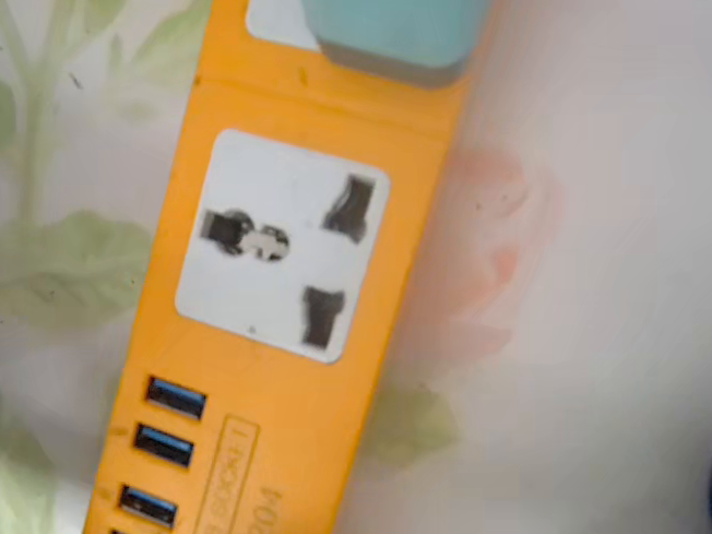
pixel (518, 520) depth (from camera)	16.4 cm
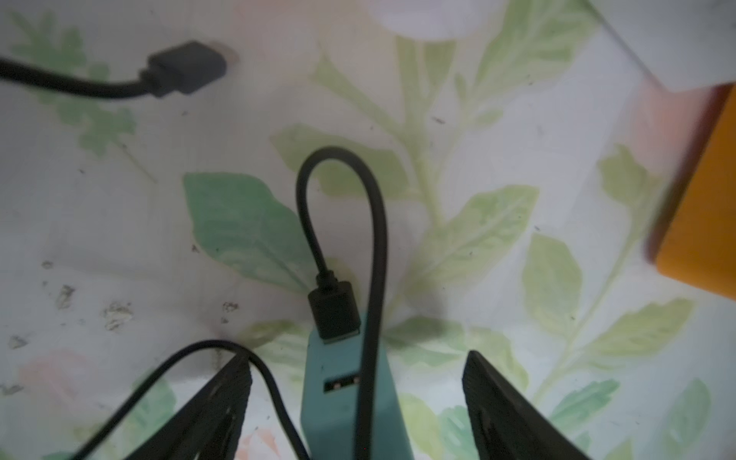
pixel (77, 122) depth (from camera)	7.6 cm
